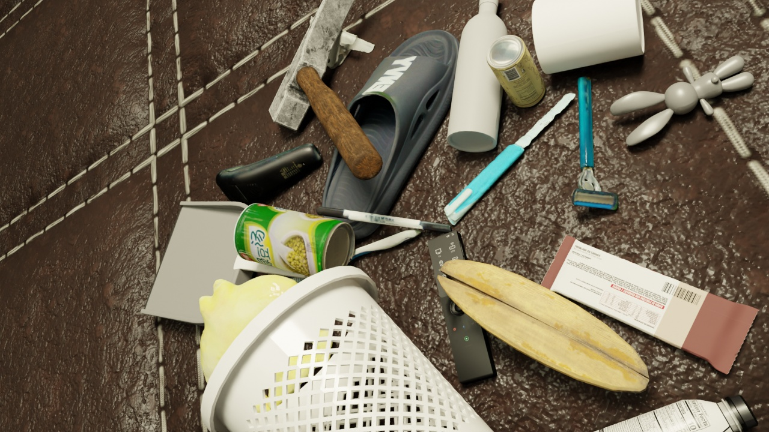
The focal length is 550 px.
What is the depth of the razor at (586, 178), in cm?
52.8
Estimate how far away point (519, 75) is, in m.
0.54
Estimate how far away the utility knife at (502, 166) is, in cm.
56.5
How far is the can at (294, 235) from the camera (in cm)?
61.0
